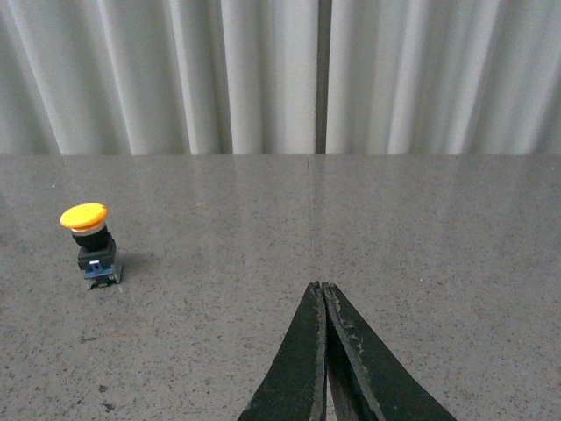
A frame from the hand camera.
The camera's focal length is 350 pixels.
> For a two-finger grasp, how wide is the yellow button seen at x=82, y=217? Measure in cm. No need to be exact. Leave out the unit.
4
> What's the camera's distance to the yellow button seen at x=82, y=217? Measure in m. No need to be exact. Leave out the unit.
0.31
